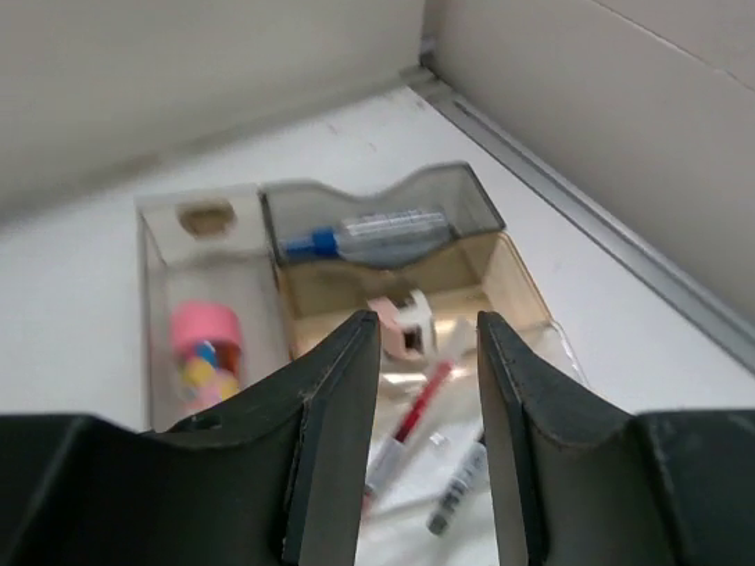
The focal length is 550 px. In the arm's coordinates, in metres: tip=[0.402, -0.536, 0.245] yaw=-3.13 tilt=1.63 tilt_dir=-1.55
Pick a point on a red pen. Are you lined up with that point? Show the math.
Red pen: at (386, 461)
Spot straight below the gripper: (384, 546)
Gap right in the picture: about -0.004 m
Gap up in the picture: about 0.042 m
Picture right, in the arm's axes = (cos(yaw), sin(yaw)) = (cos(-3.13), sin(-3.13)) = (-1.000, -0.012)
Picture up, in the arm's axes = (-sin(yaw), cos(yaw)) = (0.012, -1.000)
Move = gap right * picture right + gap up * picture up = -0.004 * (-1.000, -0.012) + 0.042 * (0.012, -1.000) = (0.005, -0.042) m
Target = tip + move = (0.402, -0.536) + (0.005, -0.042) = (0.407, -0.578) m
Length of the move = sqrt(0.005^2 + (-0.042)^2) = 0.042 m
Lined up (within 0.02 m)? 0.042 >= 0.02, so no
